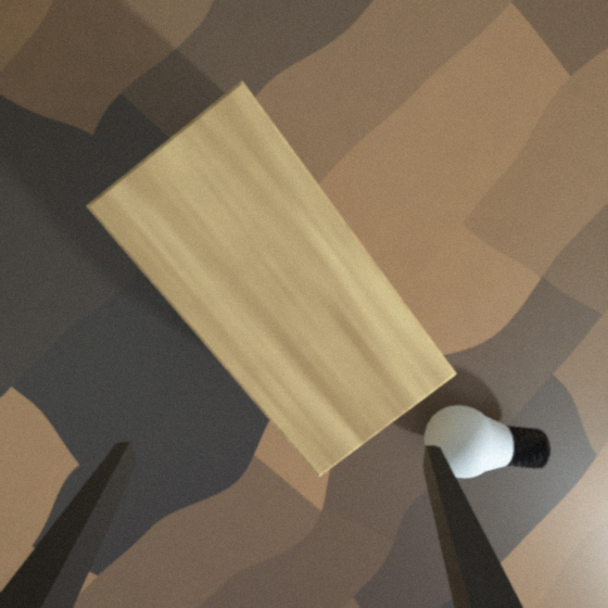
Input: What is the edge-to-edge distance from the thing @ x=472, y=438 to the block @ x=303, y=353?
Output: Approximately 2.9 cm.
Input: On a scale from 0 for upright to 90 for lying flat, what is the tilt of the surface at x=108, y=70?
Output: Approximately 90 degrees.
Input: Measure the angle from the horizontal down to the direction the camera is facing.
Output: Approximately 78 degrees.
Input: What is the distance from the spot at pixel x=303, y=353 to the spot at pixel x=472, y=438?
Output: Approximately 8.3 cm.
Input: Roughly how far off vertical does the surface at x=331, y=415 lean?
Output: Approximately 90 degrees.
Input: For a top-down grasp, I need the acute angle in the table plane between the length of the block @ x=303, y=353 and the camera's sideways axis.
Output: Approximately 53 degrees.
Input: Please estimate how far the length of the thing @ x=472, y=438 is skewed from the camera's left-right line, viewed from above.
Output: Approximately 8 degrees.
